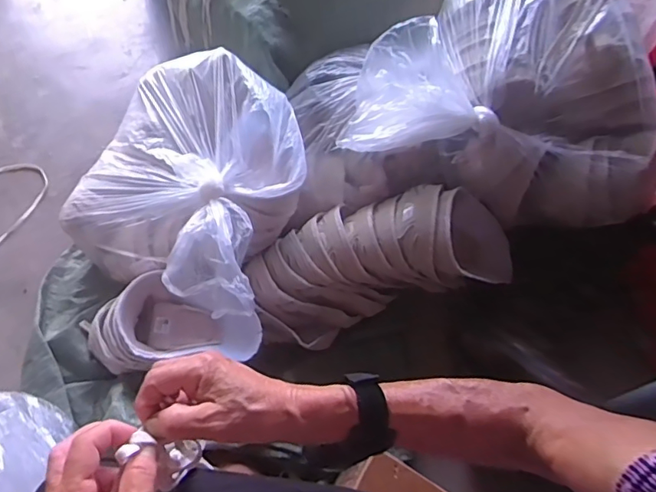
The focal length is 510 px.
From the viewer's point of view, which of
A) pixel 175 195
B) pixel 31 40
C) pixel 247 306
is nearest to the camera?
pixel 247 306

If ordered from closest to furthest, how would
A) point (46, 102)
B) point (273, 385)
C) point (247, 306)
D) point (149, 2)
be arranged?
point (273, 385) → point (247, 306) → point (46, 102) → point (149, 2)

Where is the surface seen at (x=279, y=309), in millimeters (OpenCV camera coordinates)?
(-86, 109, 865)

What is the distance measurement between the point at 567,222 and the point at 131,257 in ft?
2.390

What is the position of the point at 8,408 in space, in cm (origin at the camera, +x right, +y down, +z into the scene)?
(-47.9, 24.4, 71.2)

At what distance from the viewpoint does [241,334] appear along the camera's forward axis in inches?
32.64

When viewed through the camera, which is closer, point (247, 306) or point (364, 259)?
point (247, 306)

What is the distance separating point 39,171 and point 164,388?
0.927 m

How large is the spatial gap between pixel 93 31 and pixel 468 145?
1074 mm

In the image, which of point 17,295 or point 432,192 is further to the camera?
point 17,295

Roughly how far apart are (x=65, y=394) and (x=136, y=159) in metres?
0.430

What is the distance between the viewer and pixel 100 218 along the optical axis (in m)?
0.852

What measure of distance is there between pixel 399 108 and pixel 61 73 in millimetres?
943

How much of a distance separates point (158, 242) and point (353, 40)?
52.8 centimetres

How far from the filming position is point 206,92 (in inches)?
33.06

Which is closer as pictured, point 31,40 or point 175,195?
point 175,195

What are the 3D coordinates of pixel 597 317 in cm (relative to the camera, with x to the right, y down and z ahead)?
(43.0, 11.5, 89.2)

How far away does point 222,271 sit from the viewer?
728 millimetres

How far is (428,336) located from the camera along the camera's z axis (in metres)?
0.926

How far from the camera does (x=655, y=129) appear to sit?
81.4 cm

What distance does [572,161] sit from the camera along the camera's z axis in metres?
0.819

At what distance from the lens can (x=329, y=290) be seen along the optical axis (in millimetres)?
869

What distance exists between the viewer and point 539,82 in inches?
32.22
